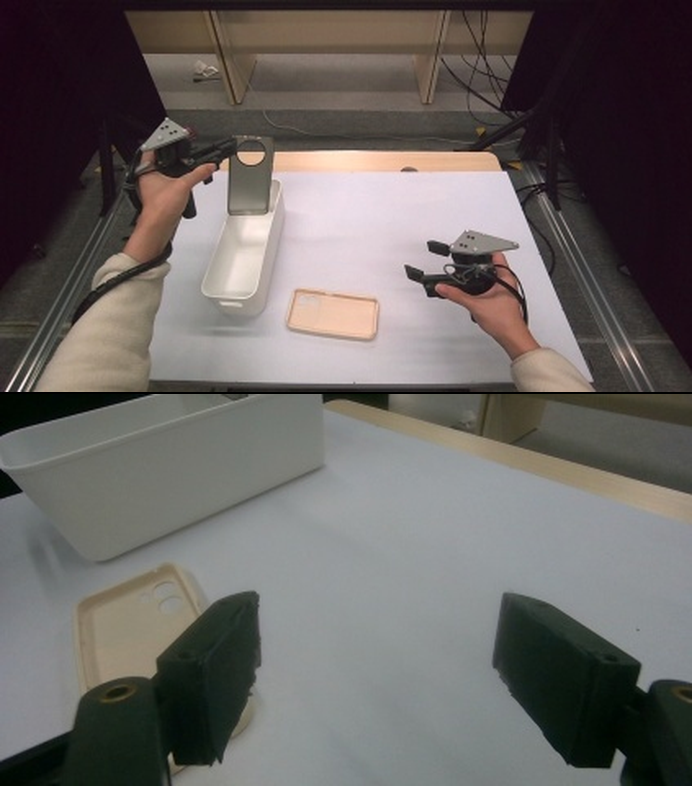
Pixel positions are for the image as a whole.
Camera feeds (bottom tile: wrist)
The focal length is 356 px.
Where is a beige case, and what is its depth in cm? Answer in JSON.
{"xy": [123, 631], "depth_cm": 25.2}
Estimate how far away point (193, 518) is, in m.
0.337
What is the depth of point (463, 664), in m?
0.212
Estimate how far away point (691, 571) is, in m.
0.245
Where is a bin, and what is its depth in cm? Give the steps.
Position in the image: (165, 468)
Edge pixels: (35, 501), (322, 426)
Size in the image = √((322 - 35)² + (501 - 426)²) = 297 px
Physical size ≈ 25.7 cm
Distance = focal length · physical size / size in the image = 356 · 25.7 / 297 = 30.8 cm
